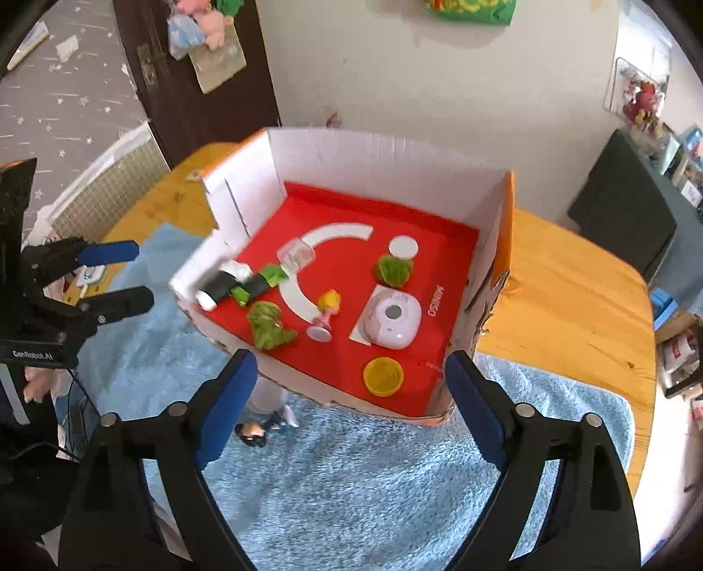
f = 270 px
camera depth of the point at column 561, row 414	16.2 cm
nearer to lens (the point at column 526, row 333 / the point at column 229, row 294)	The point at column 526, row 333
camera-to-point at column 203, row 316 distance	24.8 cm
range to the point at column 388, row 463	17.2 cm
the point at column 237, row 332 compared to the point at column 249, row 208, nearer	The point at column 237, row 332
